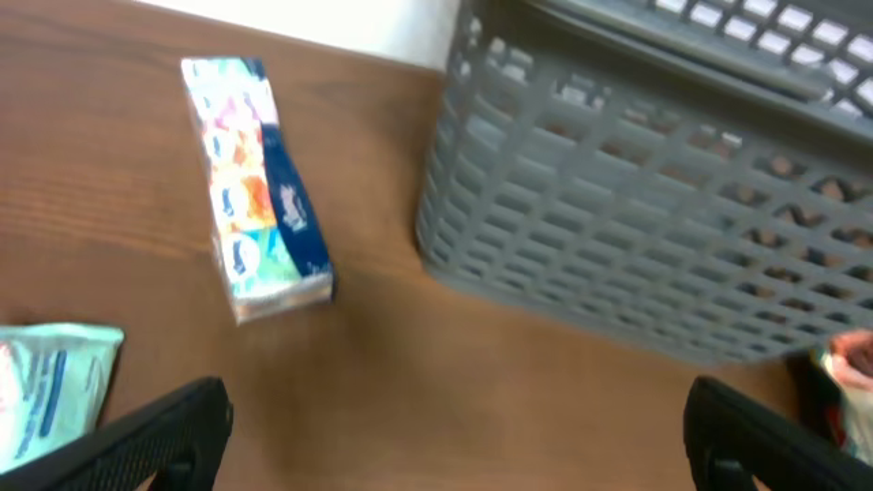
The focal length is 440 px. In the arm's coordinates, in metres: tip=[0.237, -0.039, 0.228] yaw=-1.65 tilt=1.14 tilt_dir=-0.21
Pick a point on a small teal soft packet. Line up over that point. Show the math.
Small teal soft packet: pixel (48, 389)
Going straight down, the gripper lands: below the image
Offset right in the image ≈ -0.169 m
Offset up in the image ≈ 0.054 m
Image right, in the arm's axes = (cos(yaw), sin(yaw)) = (cos(-1.65), sin(-1.65)) = (-0.079, -0.997)
Image up, in the arm's axes = (-sin(yaw), cos(yaw)) = (0.997, -0.079)
Move = offset right × image right + offset up × image up = -0.169 × (-0.079, -0.997) + 0.054 × (0.997, -0.079) = (0.067, 0.164) m
Target = tip + move = (0.237, -0.039) + (0.067, 0.164) = (0.304, 0.125) m
Length of the move = √(0.067² + 0.164²) = 0.177 m
Lined up to begin with (within 0.02 m)? 0.177 ≥ 0.02, so no
